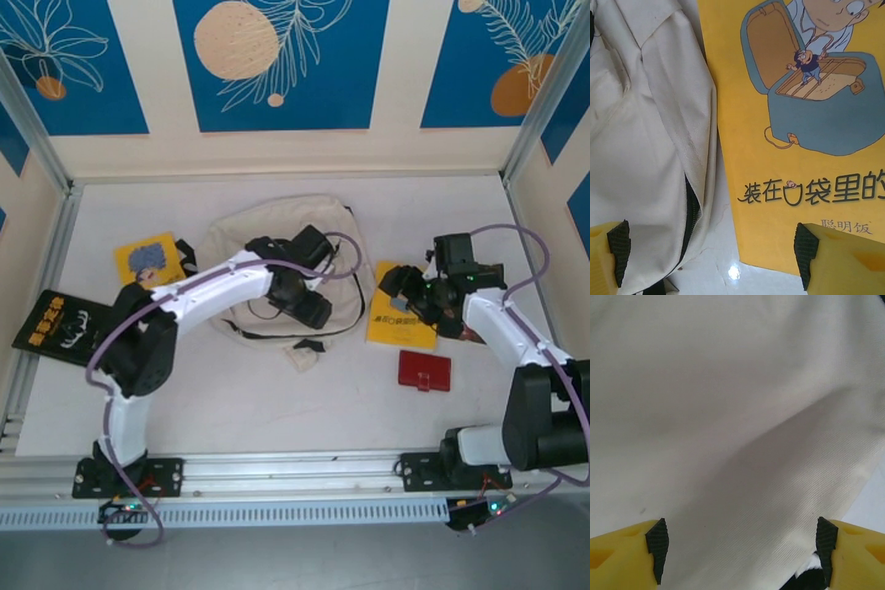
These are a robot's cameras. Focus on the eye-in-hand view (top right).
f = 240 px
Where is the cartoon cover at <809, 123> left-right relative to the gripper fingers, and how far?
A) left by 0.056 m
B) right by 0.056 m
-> B)
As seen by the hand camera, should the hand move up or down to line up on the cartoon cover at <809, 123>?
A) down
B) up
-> B)
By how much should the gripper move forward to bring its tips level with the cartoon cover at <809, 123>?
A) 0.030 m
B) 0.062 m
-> B)
